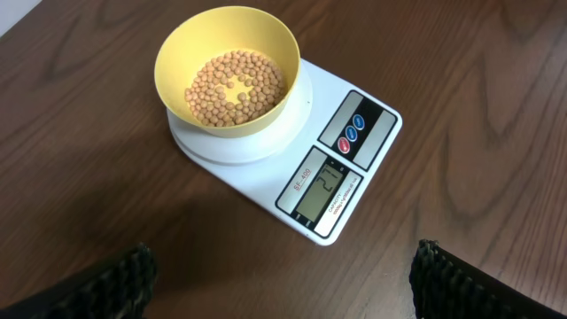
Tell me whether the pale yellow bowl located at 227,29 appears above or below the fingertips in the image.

above

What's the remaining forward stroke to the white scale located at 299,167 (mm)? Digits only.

163

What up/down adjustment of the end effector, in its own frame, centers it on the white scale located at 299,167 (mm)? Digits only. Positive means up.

-50

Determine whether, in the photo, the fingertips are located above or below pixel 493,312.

above

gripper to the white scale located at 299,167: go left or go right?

right

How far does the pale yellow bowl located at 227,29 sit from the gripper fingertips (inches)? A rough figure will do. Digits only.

9

